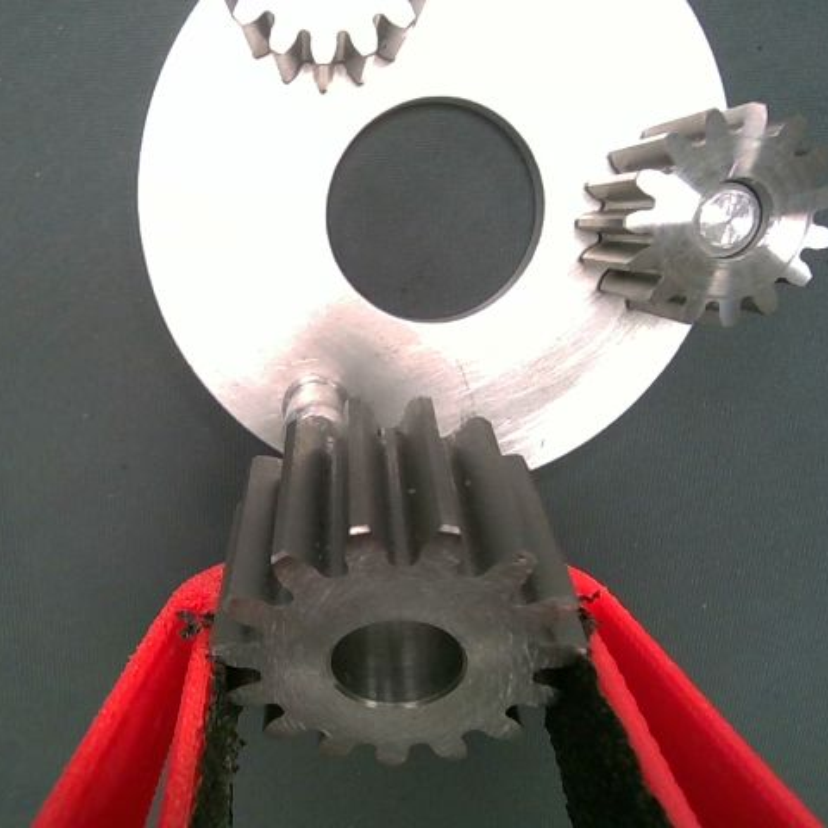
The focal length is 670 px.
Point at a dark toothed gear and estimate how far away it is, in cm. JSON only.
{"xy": [397, 604], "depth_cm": 7.0}
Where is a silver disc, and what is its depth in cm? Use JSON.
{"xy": [551, 357], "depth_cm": 16.1}
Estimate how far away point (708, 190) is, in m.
0.125
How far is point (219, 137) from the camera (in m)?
0.147
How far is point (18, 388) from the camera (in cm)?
17.0
